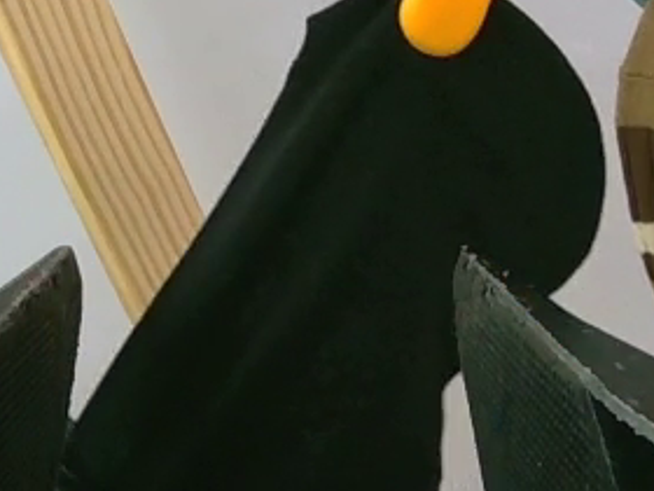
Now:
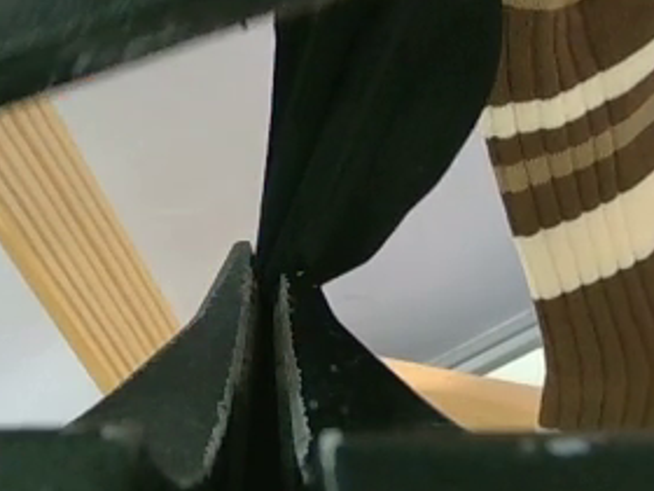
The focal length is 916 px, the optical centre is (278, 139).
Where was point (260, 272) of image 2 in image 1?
on the gripper
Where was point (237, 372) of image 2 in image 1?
on the gripper
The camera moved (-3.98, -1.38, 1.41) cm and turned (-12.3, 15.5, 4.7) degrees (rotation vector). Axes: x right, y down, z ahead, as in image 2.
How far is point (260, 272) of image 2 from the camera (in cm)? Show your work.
In image 1: it moves with the camera, so can't triangulate
Depth ≈ 13.3 cm
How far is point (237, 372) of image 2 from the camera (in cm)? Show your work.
In image 1: it moves with the camera, so can't triangulate
Depth ≈ 9.3 cm
